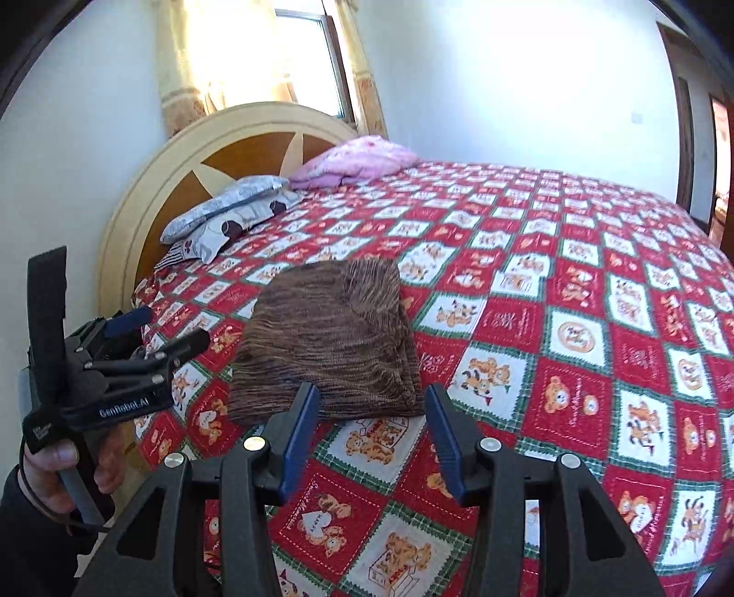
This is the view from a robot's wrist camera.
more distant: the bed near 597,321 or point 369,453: bed near 597,321
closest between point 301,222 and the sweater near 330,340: sweater near 330,340
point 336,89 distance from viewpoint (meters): 1.525
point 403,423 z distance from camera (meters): 0.245
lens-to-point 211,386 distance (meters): 0.315
